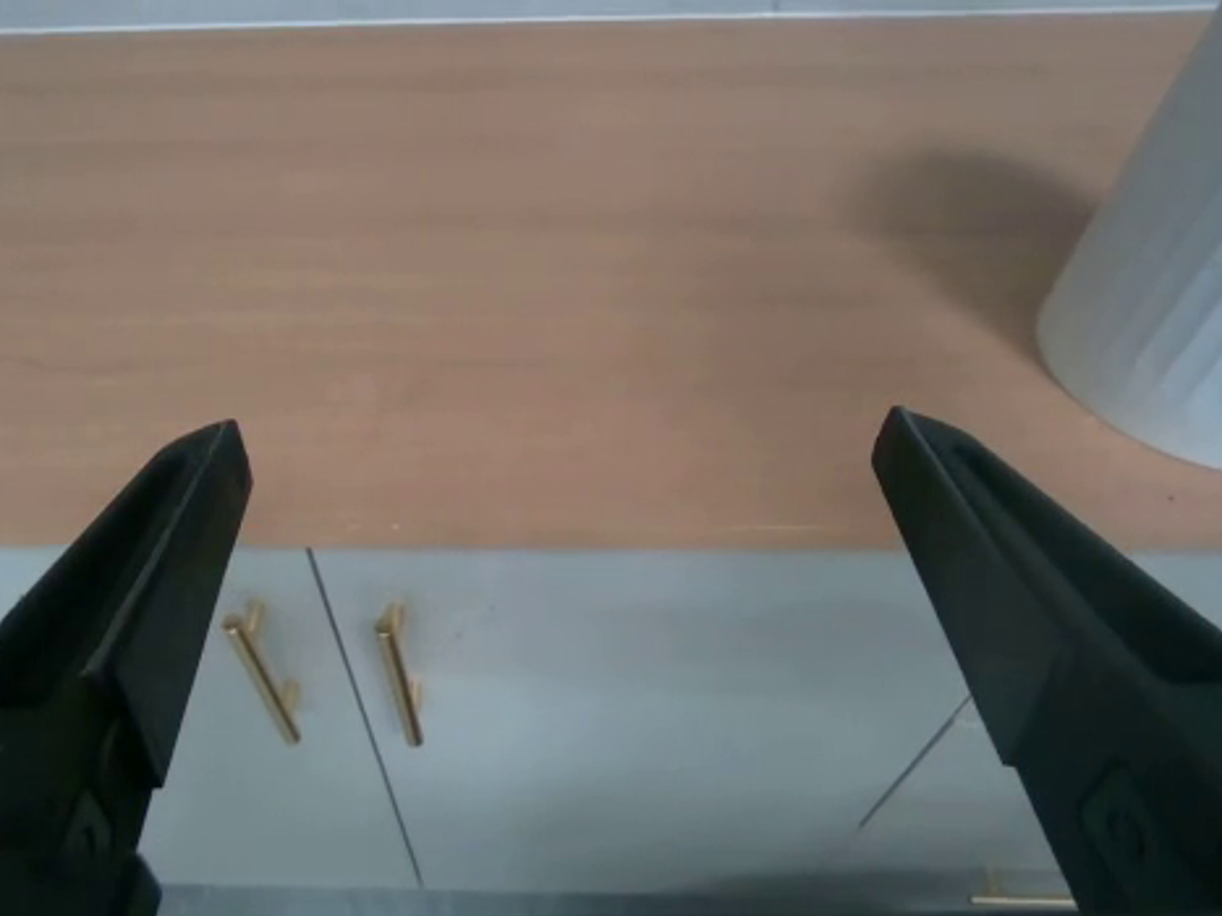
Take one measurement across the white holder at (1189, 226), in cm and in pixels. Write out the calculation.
Physical size ~ 18.9 cm
Endpoints: (1189, 58), (1189, 459)
Size in pixels = 459 - 58 = 401 px
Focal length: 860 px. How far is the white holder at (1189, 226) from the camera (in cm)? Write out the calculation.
Depth = focal length * physical size / size in pixels = 860 * 18.9 / 401 = 40.5 cm
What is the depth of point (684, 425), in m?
0.451
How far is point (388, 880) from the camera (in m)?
1.106
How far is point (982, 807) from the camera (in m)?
0.779
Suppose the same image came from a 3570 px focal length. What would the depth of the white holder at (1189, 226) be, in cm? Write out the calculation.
Depth = focal length * physical size / size in pixels = 3570 * 18.9 / 401 = 168.3 cm
